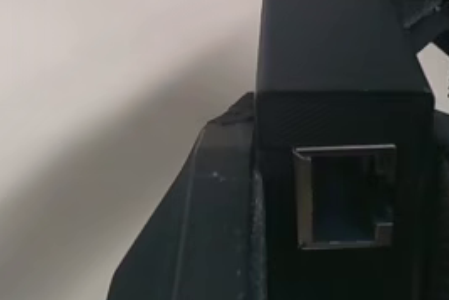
how wide would u say the empty square socket at 340,192 is 0.4 inches
i need the depth for the empty square socket at 340,192 2.9 inches
